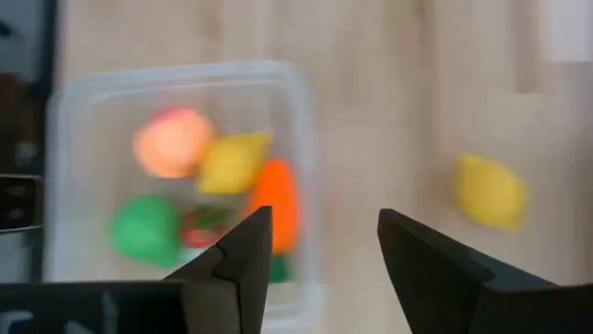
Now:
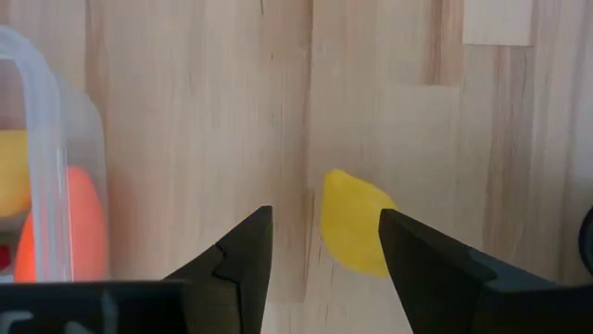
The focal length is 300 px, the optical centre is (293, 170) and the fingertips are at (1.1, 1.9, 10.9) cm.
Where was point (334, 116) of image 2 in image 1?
[456, 118]
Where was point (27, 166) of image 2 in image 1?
[259, 159]
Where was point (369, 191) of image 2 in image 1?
[498, 167]
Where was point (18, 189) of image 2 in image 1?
[248, 175]
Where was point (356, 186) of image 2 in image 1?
[487, 163]
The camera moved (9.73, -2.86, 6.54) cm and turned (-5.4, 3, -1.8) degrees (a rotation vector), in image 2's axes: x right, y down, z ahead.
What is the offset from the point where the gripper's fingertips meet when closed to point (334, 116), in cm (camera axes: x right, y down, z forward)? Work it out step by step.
Same point in image 1: (456, 118)
Lens distortion: small
Corrected for the turn = (456, 118) rotated by (5.4, -3, 1.8) degrees = (441, 95)
Parallax in x = 441 - 334 = 107 px
Pixels from centre = 441 - 293 = 148 px
Depth = (focal length · move right - pixels from centre · move ahead) / parallax = (300 · 9.73 - 148 · 6.54) / 107 = (2919 - 967.92) / 107 = 1951.08 / 107 = 18.2 cm
Right of the camera = (x - centre x) · depth / focal length = (334 - 293) · 18.2 / 300 = 2.5 cm
Down from the camera = (y - centre y) · depth / focal length = (116 - 170) · 18.2 / 300 = -3.3 cm
From the fingertips = (right, down, depth) - fingertips = (2.5, -3.3, 18.2) - (1.1, 1.9, 10.9) = (1.4, -5.2, 7.3) cm
Between the fingers? no
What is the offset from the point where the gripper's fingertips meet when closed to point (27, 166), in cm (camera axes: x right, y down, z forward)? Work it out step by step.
Same point in image 1: (259, 159)
Lens distortion: small
Corrected for the turn = (259, 159) rotated by (5.4, -3, 1.8) degrees = (243, 129)
Parallax in x = 243 - 27 = 216 px
Pixels from centre = 243 - 293 = -50 px
Depth = (focal length · move right - pixels from centre · move ahead) / parallax = (300 · 9.73 - (-50) · 6.54) / 216 = (2919 - (-327)) / 216 = 3246 / 216 = 15.0 cm
Right of the camera ≈ -13.5 cm
Down from the camera ≈ -0.2 cm
From the fingertips = (right, down, depth) - fingertips = (-13.5, -0.2, 15.0) - (1.1, 1.9, 10.9) = (-14.6, -2.1, 4.1) cm
Between the fingers? no
